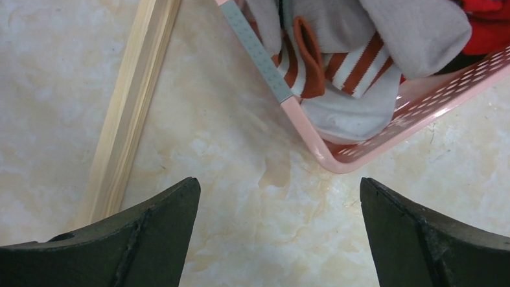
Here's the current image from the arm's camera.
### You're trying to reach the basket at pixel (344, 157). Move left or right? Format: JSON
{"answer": "right"}

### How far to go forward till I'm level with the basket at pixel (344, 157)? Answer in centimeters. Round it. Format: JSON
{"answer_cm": 4}

